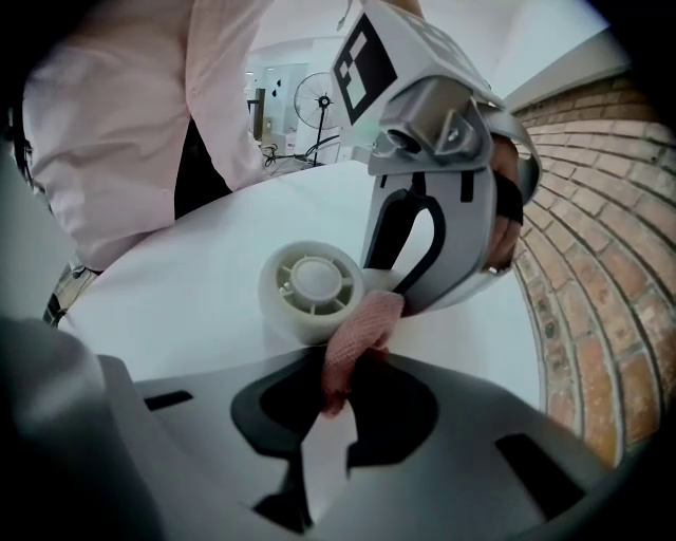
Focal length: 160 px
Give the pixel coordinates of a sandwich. I don't see a sandwich.
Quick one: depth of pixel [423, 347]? 13.1 cm
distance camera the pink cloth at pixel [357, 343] 8.7 cm
